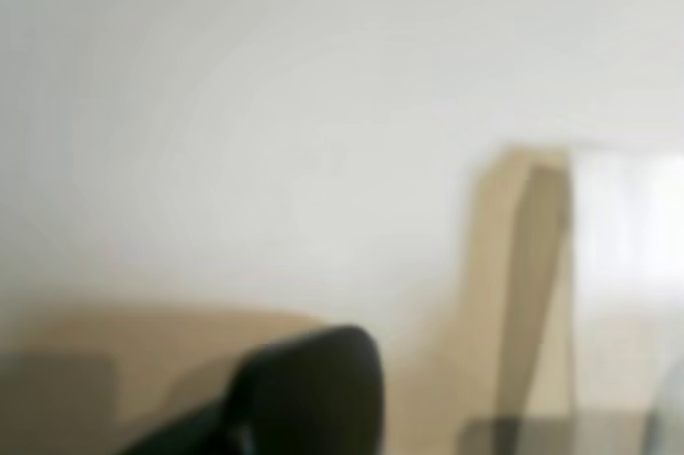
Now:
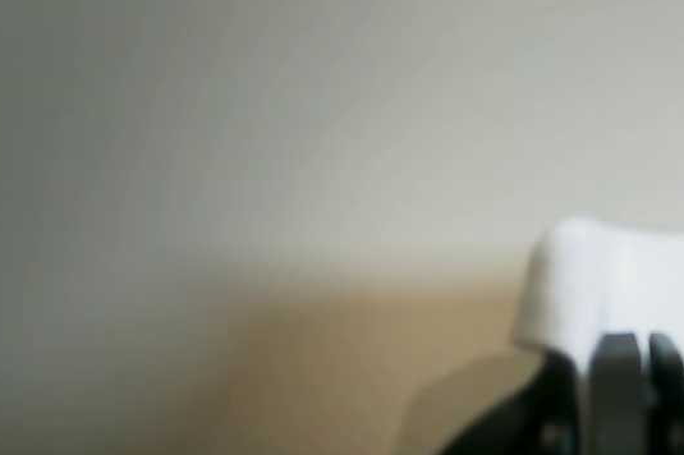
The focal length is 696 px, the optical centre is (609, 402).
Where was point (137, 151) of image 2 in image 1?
out of view
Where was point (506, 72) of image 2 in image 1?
out of view
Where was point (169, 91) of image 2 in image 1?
out of view
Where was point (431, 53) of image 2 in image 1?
out of view
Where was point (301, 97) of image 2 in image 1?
out of view
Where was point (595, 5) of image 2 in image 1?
out of view
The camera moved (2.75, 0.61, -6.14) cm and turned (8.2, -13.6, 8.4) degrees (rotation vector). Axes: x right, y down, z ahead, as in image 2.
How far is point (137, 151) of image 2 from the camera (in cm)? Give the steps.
Match in image 1: out of view, so can't triangulate
Estimated depth ≈ 18.4 cm
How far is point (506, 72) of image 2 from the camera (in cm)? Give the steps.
Match in image 1: out of view, so can't triangulate
Estimated depth ≈ 18.4 cm
